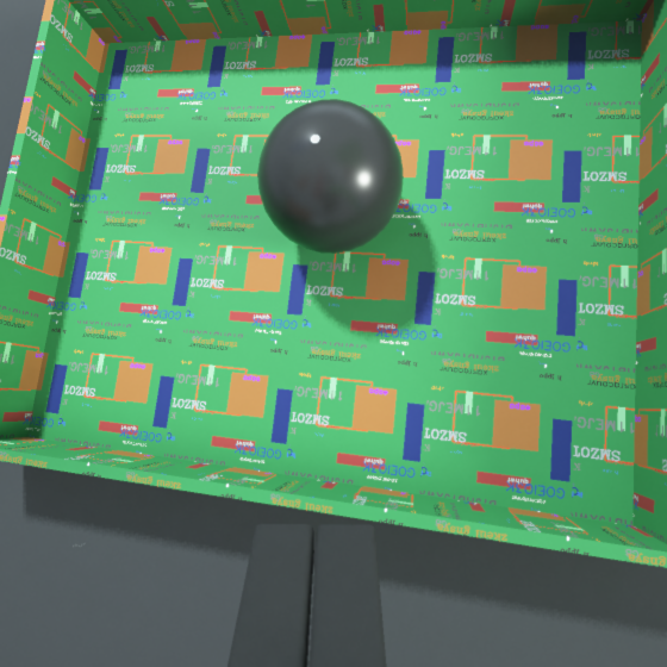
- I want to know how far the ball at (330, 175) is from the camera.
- 6.0 inches.
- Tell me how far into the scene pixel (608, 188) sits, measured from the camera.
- 7.4 inches.
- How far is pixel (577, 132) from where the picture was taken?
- 7.6 inches.
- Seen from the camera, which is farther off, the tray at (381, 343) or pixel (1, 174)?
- Pixel (1, 174).
